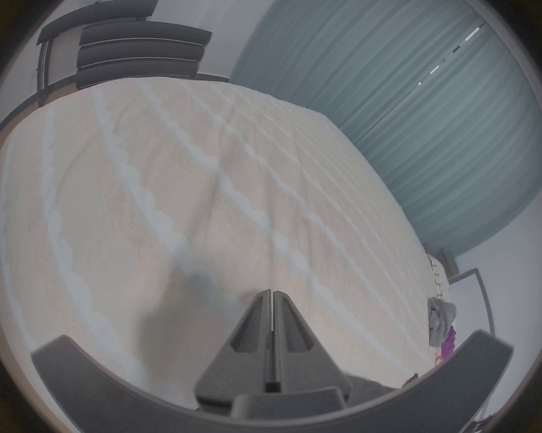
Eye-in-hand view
camera depth of the point at x=251, y=228:
142 mm.
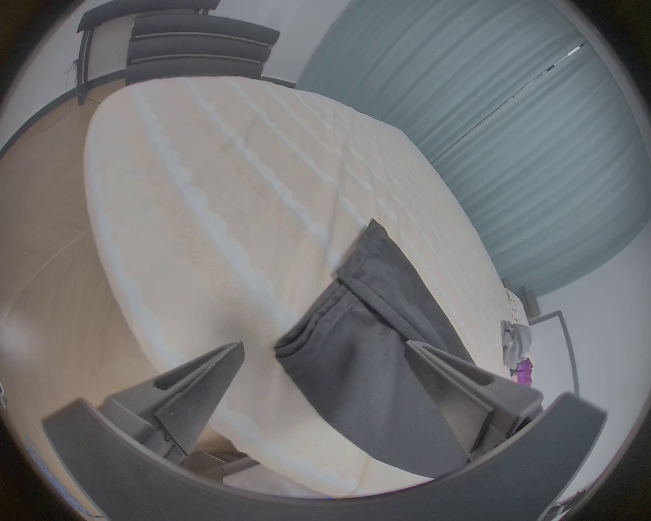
camera depth of the point at x=274, y=235:
143 mm.
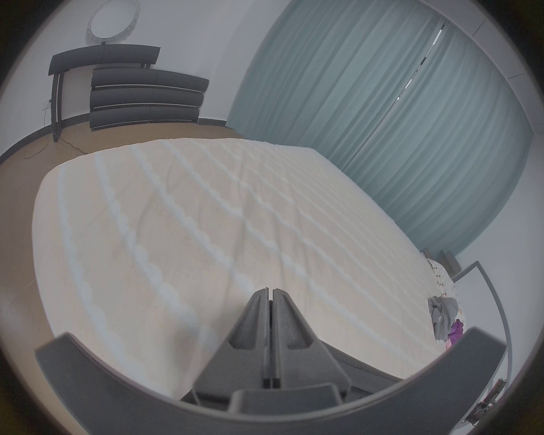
camera depth of the point at x=195, y=177:
256 mm.
